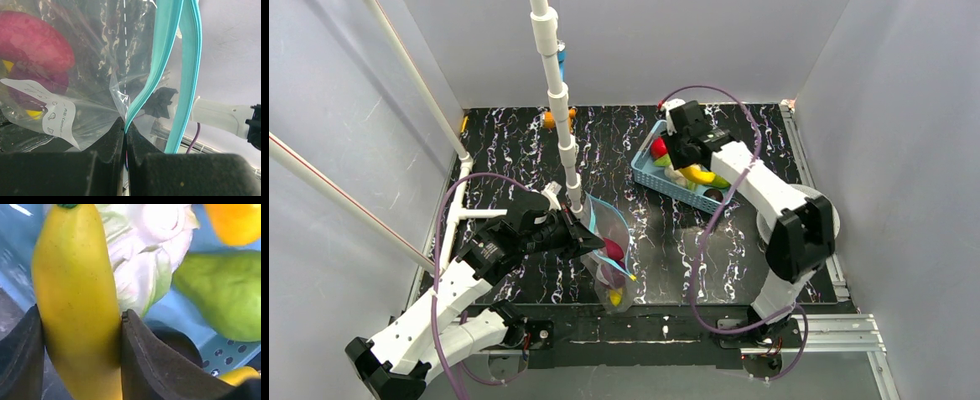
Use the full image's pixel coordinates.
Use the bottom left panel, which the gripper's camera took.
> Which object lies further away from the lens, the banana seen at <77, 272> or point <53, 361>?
Point <53, 361>
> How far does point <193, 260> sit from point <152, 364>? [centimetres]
21.4 cm
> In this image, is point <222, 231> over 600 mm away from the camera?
No
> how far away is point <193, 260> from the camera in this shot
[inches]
11.6 in
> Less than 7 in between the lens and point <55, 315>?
Yes
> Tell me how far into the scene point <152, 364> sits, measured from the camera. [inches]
3.6 in
